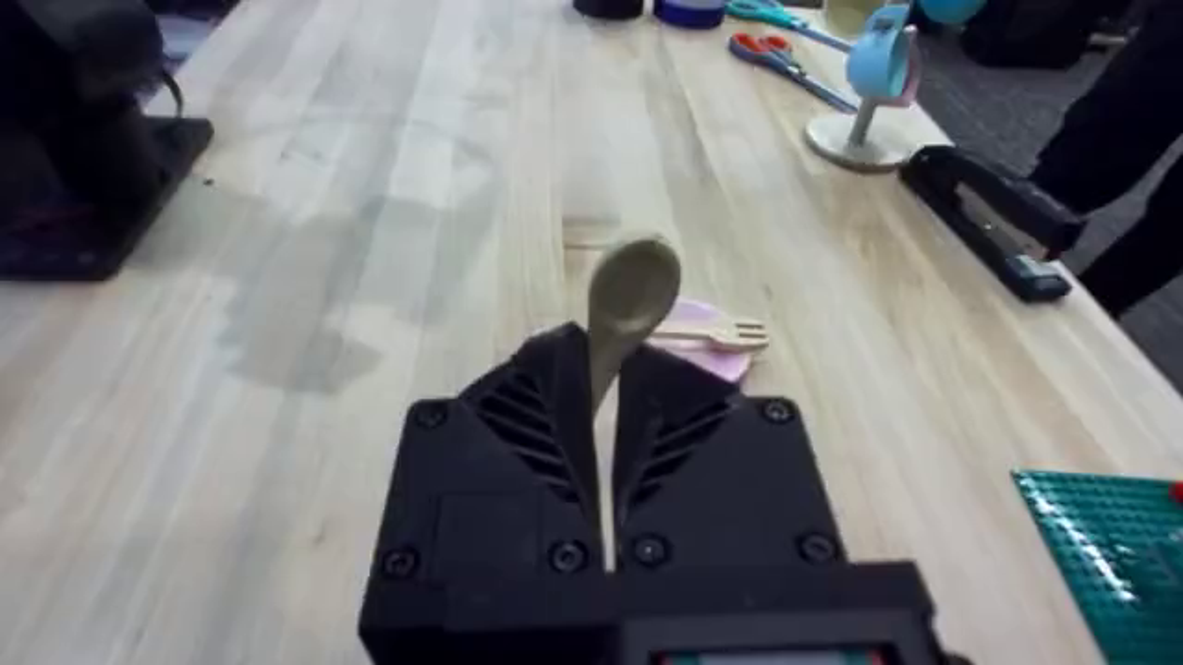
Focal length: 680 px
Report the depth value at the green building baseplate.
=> 0.36 m
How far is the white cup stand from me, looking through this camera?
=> 0.66 m
